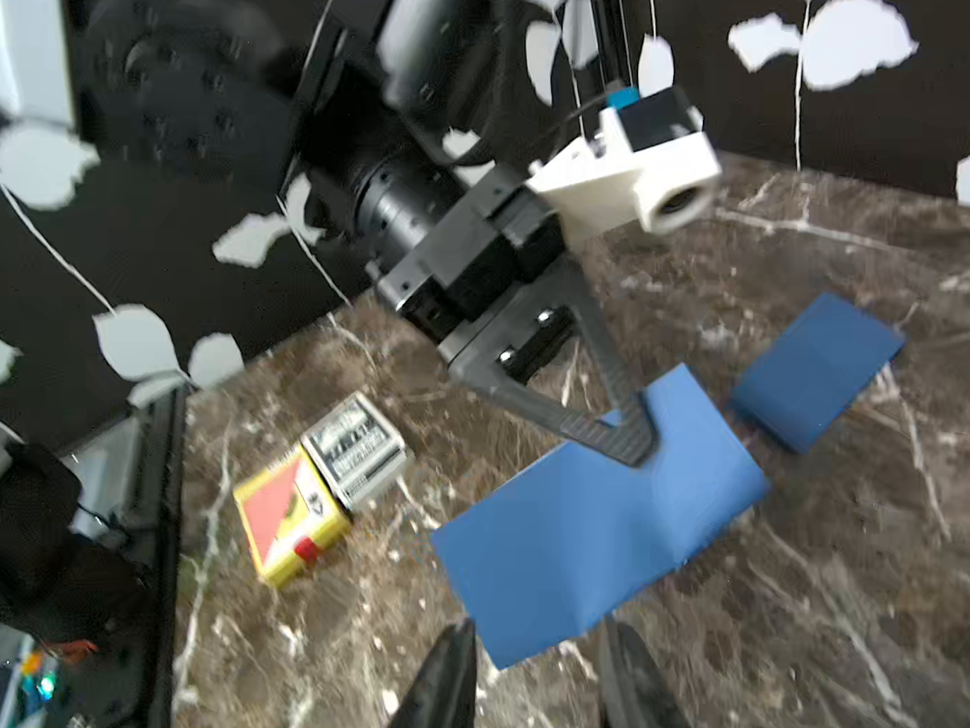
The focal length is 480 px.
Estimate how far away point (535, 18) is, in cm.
64.5
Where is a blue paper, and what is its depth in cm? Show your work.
Location: (587, 527)
Edge pixels: (468, 610), (730, 429)
Span in the image = sqrt((730 - 468)**2 + (610 - 429)**2) = 318 px
Physical span ~ 11.6 cm
Depth = focal length * physical span / span in the image = 480 * 11.6 / 318 = 17.5 cm
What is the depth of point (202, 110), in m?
0.168
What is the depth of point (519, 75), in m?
0.667
